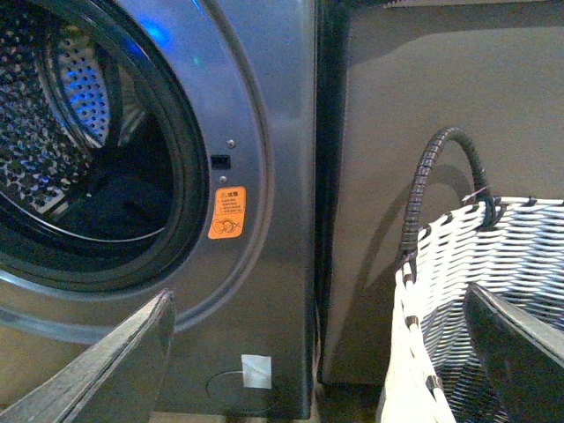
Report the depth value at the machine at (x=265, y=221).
35.2 cm.
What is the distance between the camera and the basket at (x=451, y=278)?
35.1 cm.
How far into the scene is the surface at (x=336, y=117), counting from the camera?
32.8 cm.
